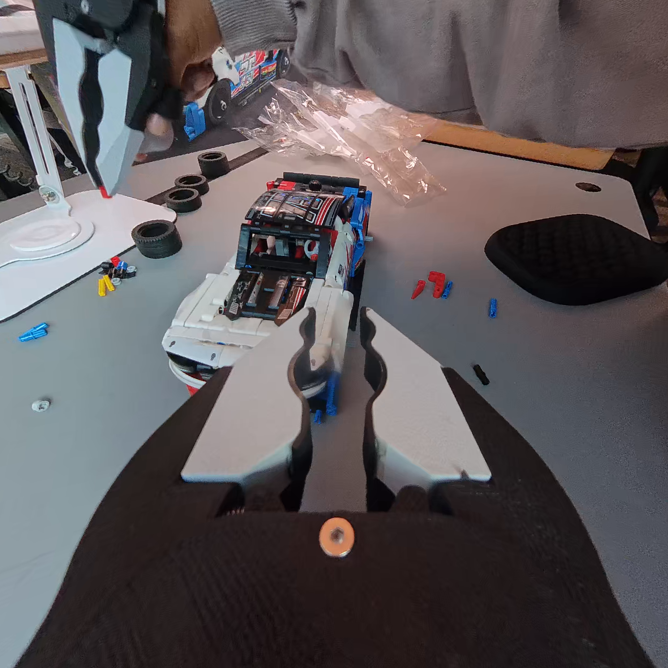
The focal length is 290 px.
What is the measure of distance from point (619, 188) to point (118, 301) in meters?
0.705

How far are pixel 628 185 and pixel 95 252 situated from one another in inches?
29.72

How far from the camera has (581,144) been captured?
22.7 centimetres

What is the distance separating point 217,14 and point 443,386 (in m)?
0.306

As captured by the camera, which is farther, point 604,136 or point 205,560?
point 604,136

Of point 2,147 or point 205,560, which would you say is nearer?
point 205,560

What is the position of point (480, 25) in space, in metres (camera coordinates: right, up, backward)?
(0.103, 0.215, -0.205)

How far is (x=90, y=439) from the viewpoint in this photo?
0.185 metres

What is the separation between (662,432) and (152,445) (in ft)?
0.970

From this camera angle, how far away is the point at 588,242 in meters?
0.314

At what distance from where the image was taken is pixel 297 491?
0.544 ft

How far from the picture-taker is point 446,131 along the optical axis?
560 millimetres

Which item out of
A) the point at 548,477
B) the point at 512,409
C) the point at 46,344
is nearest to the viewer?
the point at 548,477

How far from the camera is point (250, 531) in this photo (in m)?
0.051

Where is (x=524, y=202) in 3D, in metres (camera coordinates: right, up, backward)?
(0.277, 0.190, -0.420)

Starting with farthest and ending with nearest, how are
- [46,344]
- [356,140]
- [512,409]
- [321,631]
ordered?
[356,140] → [46,344] → [512,409] → [321,631]

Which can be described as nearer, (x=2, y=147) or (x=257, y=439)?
(x=257, y=439)

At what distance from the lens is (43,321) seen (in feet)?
0.819

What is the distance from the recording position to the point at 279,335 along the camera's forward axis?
0.364 ft

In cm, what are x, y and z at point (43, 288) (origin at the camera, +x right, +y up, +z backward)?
(-26.6, 4.1, -27.3)

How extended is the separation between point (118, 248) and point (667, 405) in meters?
0.507

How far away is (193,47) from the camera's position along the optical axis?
0.221 meters

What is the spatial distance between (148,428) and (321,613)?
19.1 centimetres
